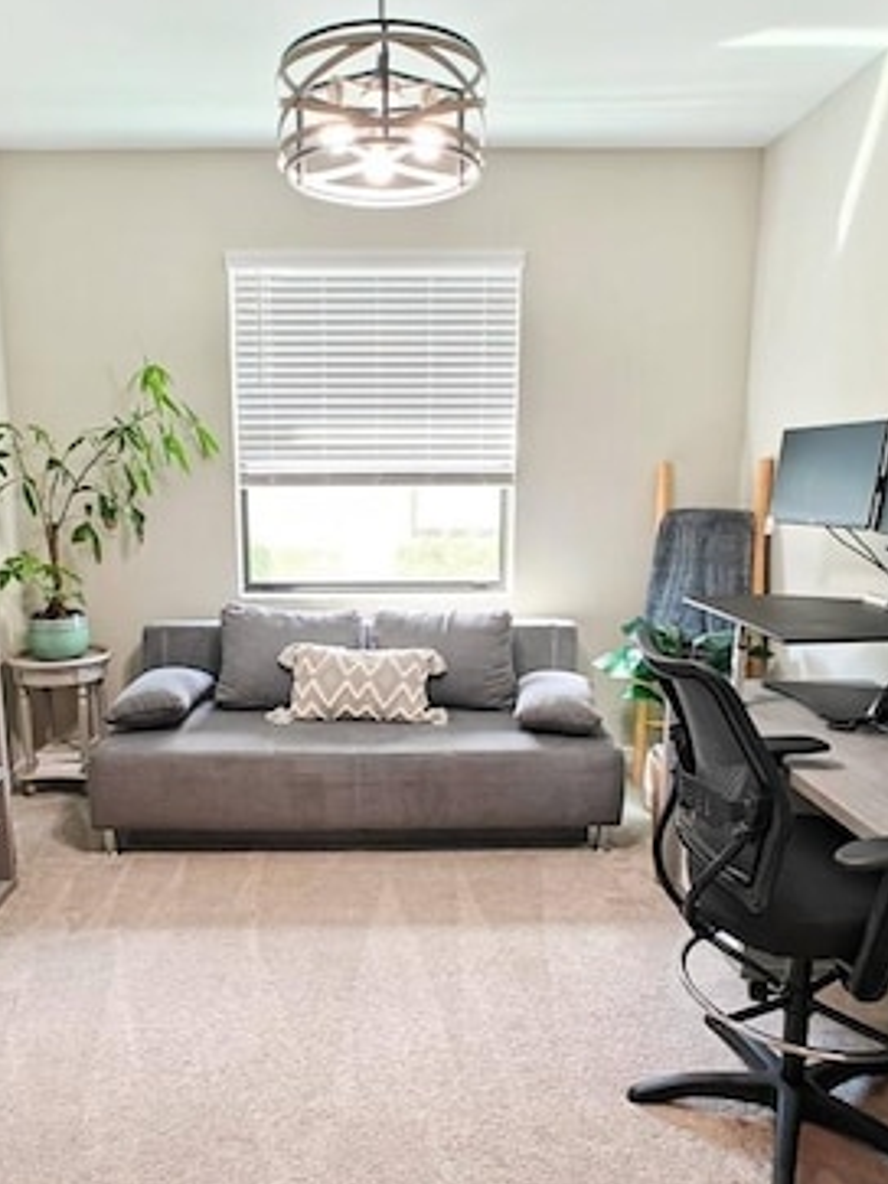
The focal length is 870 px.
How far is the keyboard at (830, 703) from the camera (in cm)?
245.5
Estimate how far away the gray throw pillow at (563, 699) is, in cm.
325.2
